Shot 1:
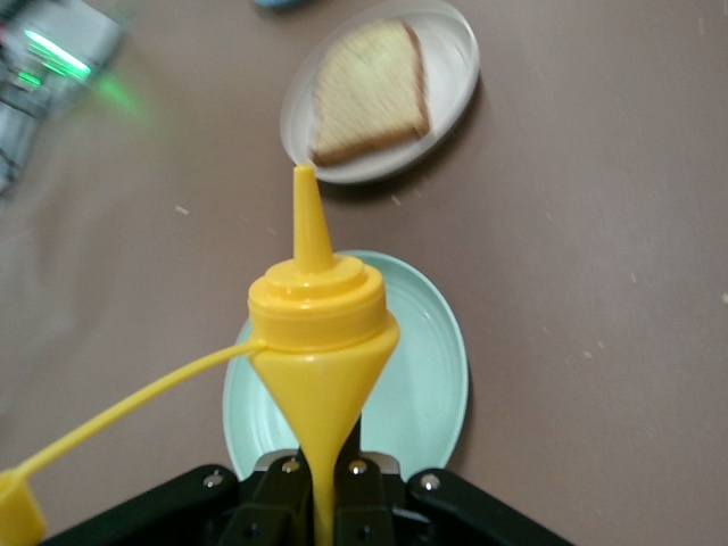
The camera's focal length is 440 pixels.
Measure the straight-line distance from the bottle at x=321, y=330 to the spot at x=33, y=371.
60.3 centimetres
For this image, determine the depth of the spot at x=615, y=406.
24.9 centimetres
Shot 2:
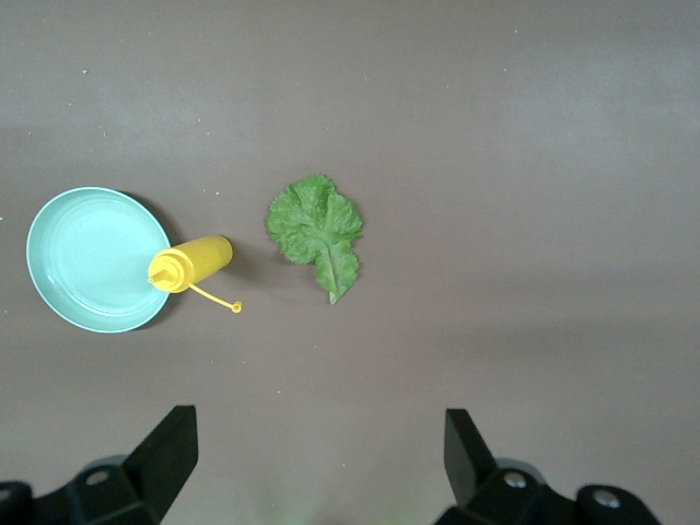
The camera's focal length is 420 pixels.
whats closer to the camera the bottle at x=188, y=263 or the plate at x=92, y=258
the bottle
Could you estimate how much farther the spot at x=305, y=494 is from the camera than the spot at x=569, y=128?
11.4 centimetres
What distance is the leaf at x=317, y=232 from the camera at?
55.7 centimetres
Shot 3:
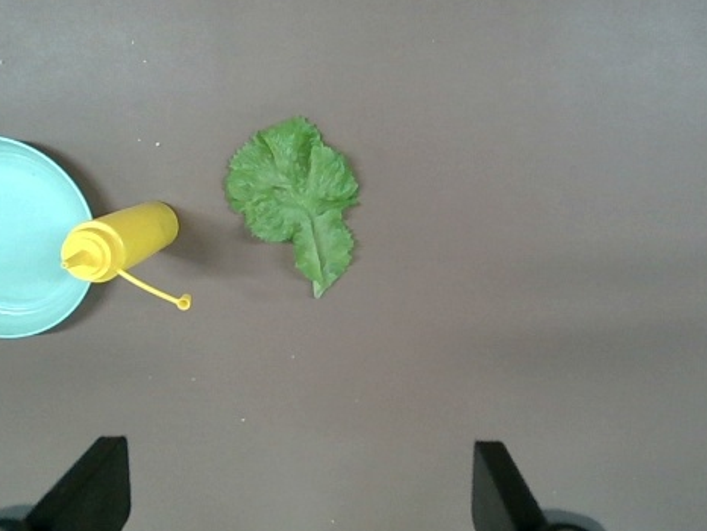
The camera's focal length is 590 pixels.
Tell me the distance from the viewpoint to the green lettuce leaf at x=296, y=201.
55.3 centimetres
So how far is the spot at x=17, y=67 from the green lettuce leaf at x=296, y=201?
29.4 centimetres
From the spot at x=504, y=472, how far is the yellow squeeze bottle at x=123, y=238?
38.2 centimetres
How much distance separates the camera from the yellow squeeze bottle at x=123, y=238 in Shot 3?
44.4 centimetres
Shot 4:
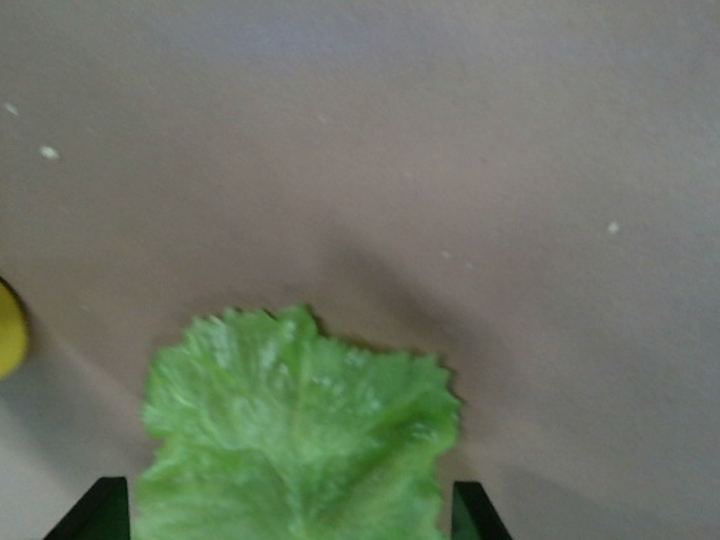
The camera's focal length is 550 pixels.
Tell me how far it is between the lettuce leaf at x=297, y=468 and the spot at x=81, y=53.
14.2 centimetres
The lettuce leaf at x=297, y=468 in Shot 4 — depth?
17.2 centimetres
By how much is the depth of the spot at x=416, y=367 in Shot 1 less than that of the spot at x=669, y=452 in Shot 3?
31.4 centimetres
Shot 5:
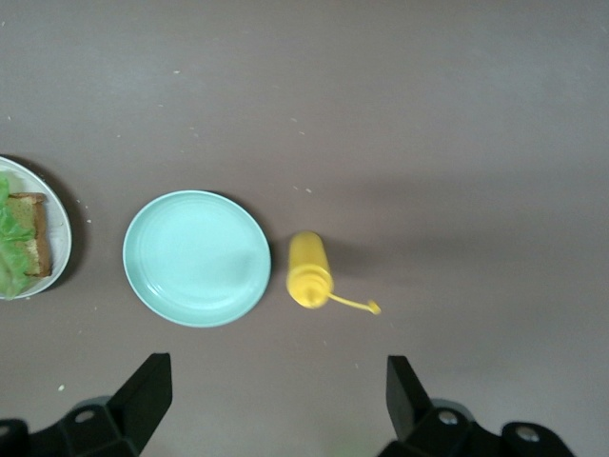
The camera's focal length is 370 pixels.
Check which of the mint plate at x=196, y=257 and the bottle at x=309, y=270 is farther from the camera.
the mint plate
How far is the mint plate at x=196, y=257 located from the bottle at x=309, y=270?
21.0 centimetres
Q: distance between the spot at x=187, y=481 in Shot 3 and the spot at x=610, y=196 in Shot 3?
52.5 centimetres
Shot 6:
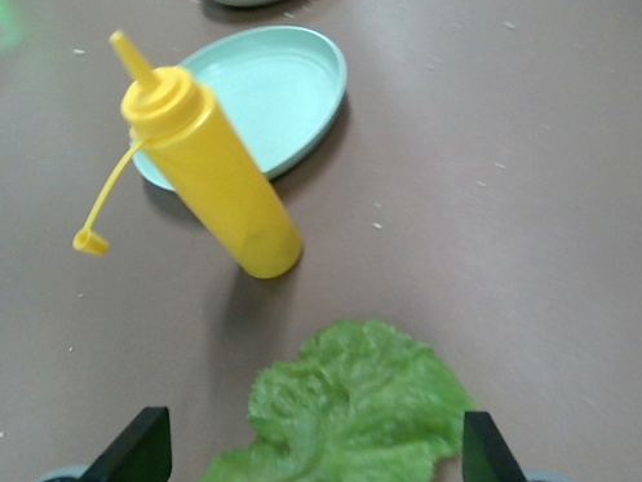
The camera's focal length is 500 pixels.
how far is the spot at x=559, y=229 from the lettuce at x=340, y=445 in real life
18.3 centimetres
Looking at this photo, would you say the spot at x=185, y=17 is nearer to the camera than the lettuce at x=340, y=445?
nope
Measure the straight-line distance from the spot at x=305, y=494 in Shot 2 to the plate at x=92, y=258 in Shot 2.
46.8 centimetres
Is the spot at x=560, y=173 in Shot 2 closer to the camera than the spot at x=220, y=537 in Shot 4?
nope
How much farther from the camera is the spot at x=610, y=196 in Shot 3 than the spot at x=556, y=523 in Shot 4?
39.2 centimetres
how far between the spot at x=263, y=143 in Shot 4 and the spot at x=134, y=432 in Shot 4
12.3 centimetres
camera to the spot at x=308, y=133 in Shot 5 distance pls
48.7 centimetres
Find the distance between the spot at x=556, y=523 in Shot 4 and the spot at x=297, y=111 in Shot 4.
14.4 centimetres
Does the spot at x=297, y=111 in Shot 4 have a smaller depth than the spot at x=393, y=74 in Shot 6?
yep
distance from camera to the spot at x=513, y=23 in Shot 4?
13.1 centimetres
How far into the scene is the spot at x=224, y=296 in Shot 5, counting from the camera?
53.8 centimetres
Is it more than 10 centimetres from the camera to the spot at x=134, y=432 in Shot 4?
yep
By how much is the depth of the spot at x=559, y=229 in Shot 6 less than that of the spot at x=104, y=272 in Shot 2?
28.2 centimetres
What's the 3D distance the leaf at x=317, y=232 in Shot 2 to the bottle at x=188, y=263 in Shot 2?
17.6 centimetres
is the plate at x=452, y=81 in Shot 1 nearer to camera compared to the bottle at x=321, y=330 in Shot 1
nope
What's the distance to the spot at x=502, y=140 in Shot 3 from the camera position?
55.0 centimetres
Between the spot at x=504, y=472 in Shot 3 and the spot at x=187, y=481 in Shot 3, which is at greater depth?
the spot at x=187, y=481 in Shot 3
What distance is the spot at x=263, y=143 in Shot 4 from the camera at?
15.5 centimetres
